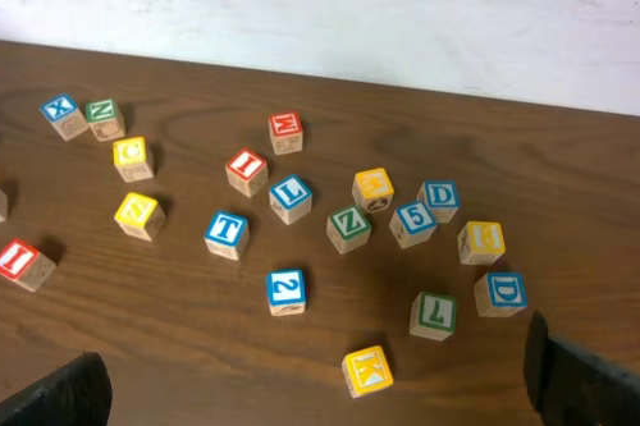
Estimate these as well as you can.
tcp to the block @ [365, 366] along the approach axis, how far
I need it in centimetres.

17.5 centimetres

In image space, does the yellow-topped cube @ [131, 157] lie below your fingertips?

No

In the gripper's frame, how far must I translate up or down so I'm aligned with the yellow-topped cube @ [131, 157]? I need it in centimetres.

3.4 centimetres down

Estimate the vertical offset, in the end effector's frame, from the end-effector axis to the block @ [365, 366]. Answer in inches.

6.2 inches down

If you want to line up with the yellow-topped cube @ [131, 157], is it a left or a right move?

Left

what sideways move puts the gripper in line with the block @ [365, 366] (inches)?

1.7 inches to the right

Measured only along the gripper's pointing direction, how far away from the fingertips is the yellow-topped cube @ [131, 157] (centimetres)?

32.1 centimetres

